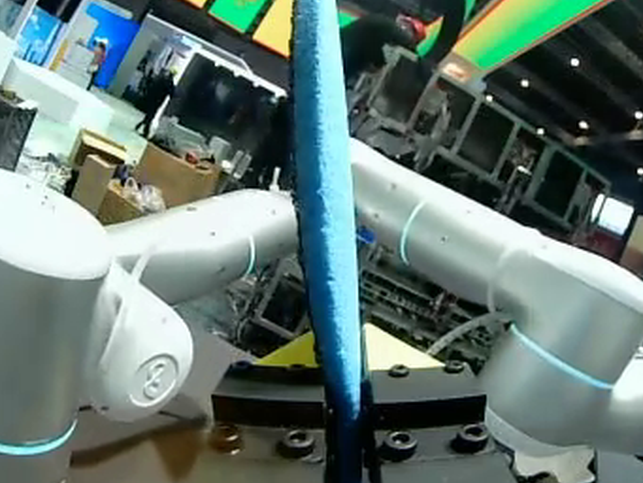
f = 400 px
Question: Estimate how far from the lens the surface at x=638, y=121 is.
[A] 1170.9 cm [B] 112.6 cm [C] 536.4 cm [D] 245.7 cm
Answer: C

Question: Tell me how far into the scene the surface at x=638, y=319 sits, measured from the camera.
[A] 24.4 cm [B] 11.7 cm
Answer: A

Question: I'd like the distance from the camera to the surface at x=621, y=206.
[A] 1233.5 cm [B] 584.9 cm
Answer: B

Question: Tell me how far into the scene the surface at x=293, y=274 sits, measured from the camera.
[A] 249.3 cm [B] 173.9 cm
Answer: A

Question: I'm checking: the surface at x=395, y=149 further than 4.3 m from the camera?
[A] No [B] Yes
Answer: A

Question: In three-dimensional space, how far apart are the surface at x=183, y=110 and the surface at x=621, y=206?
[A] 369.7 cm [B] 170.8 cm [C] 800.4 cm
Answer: C

